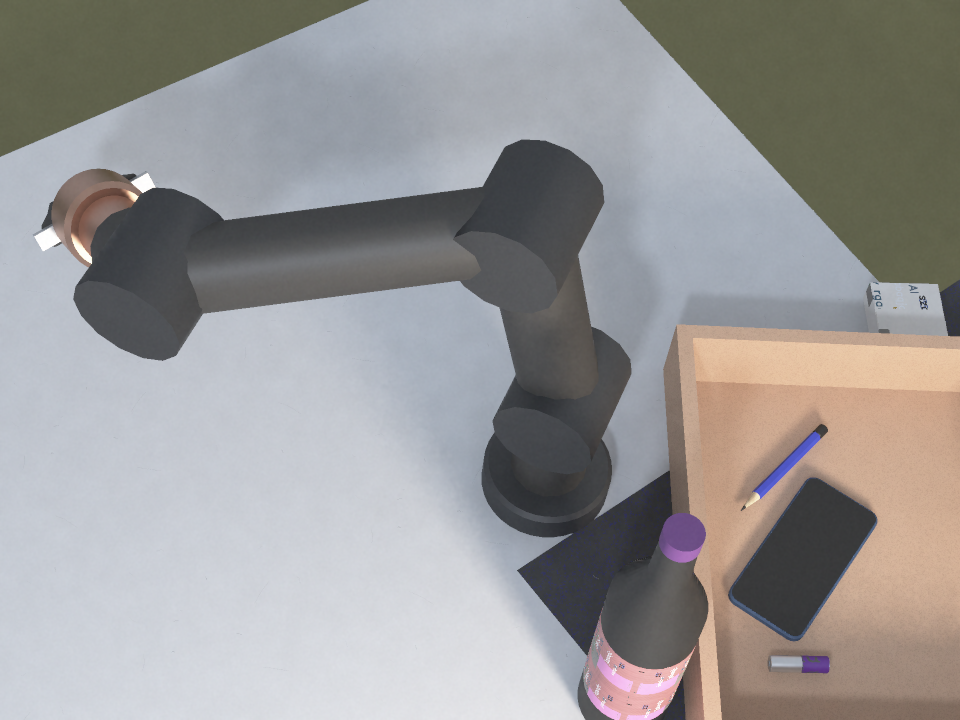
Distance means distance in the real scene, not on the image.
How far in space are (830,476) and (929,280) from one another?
51.91 inches

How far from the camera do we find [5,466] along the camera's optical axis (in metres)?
1.541

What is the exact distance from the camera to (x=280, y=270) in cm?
126.0

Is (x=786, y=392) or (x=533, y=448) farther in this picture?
(x=786, y=392)

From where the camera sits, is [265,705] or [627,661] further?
[265,705]

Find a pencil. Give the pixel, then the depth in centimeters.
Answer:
(786, 465), 158.5 centimeters

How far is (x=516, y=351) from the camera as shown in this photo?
4.487 ft

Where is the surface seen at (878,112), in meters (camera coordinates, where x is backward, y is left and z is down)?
(-3.013, -0.684, -0.425)

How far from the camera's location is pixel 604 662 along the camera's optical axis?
1352 mm

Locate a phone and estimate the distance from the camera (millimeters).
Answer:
(802, 559), 1535 millimeters

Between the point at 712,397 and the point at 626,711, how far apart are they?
1.162 feet

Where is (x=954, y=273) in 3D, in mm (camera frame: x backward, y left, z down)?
(-2837, -766, -140)

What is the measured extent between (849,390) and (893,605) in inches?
8.65

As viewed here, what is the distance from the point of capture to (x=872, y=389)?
164.7cm

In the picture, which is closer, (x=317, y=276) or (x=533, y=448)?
(x=317, y=276)

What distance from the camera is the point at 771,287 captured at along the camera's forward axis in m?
1.708

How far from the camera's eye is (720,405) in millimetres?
1625

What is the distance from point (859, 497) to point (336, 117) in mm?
644

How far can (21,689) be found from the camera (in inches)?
56.36
